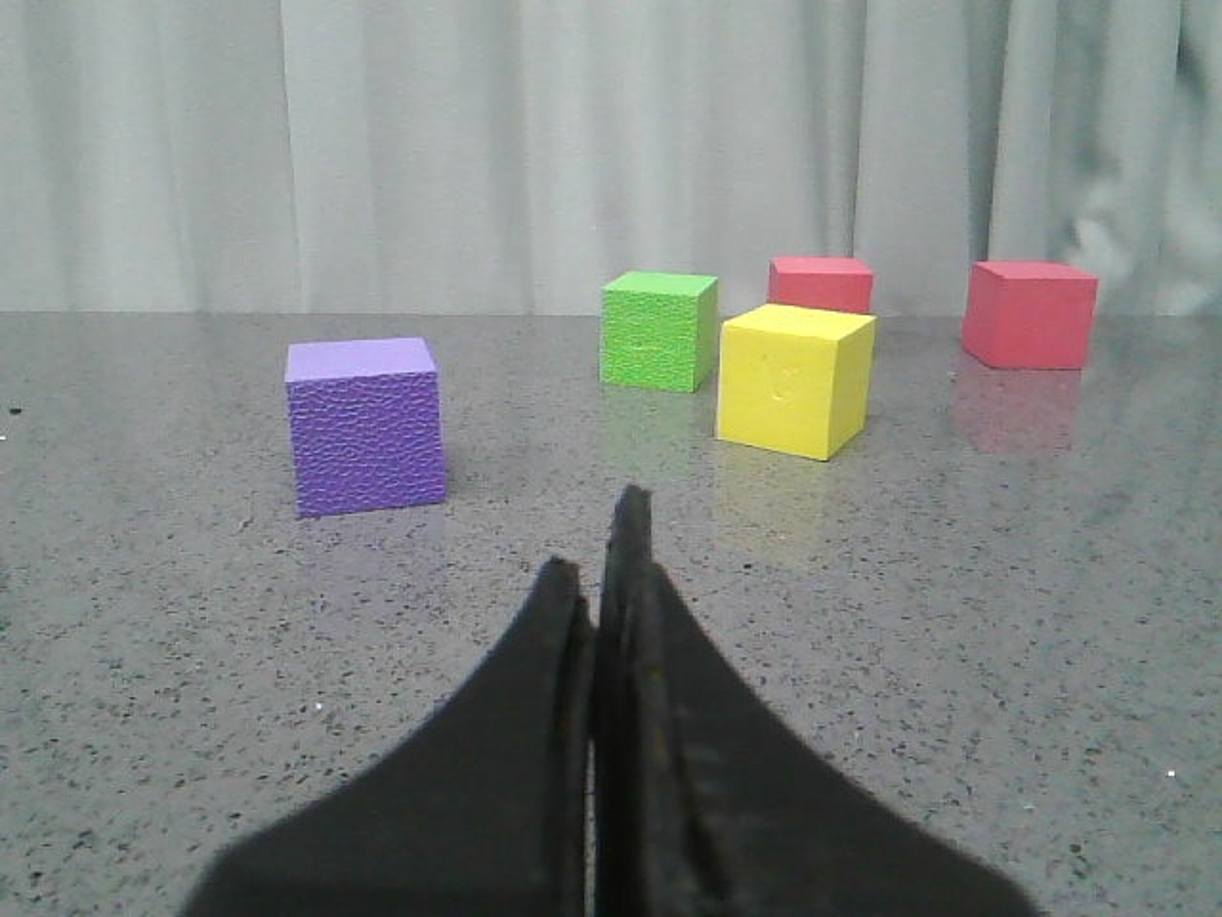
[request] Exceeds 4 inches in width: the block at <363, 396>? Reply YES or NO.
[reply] NO.
